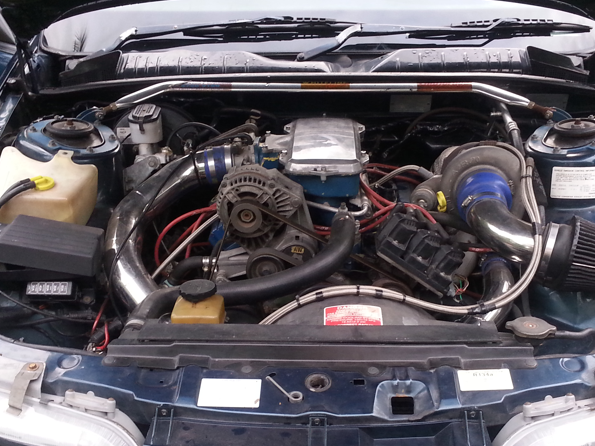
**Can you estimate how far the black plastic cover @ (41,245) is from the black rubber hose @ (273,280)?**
1.4ft

